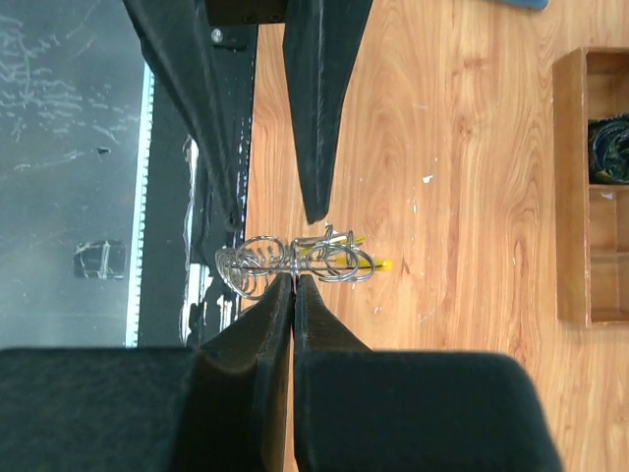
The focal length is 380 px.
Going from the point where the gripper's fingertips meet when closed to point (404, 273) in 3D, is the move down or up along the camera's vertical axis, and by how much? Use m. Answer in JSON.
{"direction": "down", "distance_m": 0.032}

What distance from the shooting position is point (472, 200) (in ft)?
1.63

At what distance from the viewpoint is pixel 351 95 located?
48.1 cm

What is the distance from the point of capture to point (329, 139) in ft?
0.38

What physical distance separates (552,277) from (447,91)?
28.5 cm

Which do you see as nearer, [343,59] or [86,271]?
[343,59]

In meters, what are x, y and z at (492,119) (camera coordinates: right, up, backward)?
(0.239, 0.150, -0.501)

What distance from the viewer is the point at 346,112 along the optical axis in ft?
1.58

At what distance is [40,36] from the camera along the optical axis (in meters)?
0.44

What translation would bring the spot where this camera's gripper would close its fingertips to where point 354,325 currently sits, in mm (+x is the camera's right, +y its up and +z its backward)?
(60, -96, -330)

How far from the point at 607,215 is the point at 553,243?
0.09 m

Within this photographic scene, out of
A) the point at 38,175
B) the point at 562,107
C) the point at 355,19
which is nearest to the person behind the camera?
the point at 355,19

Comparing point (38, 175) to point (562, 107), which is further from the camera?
point (562, 107)

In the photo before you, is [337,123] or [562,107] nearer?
[337,123]

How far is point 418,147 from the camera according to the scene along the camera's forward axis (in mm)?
490

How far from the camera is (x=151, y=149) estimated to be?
1.485 ft

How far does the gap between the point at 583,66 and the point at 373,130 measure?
26.6 centimetres

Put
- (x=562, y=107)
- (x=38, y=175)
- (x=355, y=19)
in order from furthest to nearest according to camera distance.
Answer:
(x=562, y=107) > (x=38, y=175) > (x=355, y=19)

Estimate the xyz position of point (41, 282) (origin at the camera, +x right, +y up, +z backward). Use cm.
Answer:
(-31.3, -5.7, -43.9)

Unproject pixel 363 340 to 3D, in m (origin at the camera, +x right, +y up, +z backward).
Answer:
(0.065, -0.135, -0.481)

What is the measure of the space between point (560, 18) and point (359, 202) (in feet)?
1.24

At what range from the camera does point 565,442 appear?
508 mm

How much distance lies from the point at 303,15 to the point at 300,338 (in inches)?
3.54

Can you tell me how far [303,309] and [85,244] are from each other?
0.43 m

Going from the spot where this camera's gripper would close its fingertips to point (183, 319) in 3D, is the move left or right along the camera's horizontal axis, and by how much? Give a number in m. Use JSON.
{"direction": "left", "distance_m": 0.147}

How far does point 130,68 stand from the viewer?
17.74 inches

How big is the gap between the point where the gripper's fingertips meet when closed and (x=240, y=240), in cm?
32.6
